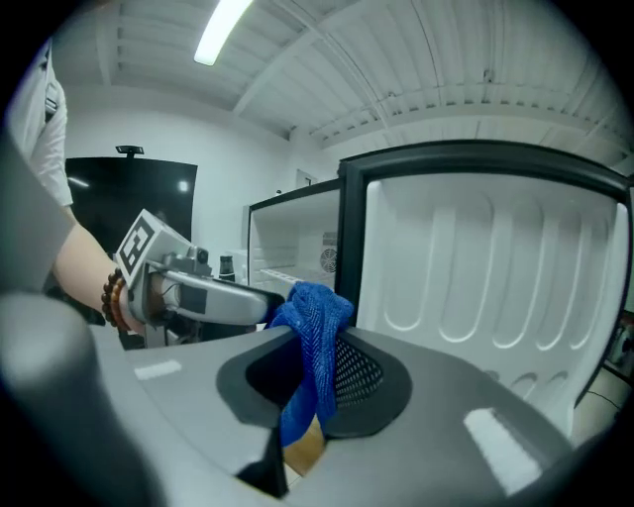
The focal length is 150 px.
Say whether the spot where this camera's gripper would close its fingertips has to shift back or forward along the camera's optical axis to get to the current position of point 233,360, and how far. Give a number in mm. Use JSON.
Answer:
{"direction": "back", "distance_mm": 57}

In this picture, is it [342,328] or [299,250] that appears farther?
[299,250]

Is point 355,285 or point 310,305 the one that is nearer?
point 310,305

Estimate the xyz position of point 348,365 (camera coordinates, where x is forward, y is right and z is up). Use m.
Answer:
(0.075, 0.017, -0.069)

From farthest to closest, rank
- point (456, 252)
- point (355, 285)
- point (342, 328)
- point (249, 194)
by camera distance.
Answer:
point (249, 194) → point (355, 285) → point (456, 252) → point (342, 328)

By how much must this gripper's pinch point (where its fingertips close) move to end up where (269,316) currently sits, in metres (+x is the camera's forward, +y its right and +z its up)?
(0.015, -0.036, -0.005)

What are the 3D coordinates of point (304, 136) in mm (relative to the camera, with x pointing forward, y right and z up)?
(2098, -239, 1864)

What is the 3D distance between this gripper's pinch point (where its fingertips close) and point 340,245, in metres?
0.104

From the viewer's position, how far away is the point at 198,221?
1.342 m

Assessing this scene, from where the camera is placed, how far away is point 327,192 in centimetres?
25.9

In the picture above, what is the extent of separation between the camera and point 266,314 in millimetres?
120

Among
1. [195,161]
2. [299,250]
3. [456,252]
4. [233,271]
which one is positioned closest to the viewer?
[456,252]

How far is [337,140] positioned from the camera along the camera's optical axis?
218.0 centimetres

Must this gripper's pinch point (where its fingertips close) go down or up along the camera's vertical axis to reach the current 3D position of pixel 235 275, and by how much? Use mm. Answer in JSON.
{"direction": "down", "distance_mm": 99}

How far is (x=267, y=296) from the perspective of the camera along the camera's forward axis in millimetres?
124

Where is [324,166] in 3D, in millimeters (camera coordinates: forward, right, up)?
(2517, 94, 1514)

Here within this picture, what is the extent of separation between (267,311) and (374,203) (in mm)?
147

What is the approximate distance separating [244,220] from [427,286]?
6.183 feet

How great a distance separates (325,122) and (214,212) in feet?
6.669

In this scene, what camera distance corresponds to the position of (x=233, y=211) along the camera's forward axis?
1622 mm

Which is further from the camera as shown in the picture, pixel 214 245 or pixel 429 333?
pixel 214 245

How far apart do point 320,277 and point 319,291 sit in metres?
0.451

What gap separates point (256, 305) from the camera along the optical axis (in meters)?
0.116

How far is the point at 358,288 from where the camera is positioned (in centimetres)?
16.8

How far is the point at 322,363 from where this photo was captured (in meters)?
0.079

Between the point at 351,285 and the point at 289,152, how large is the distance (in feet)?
8.290

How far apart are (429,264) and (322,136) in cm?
289.6
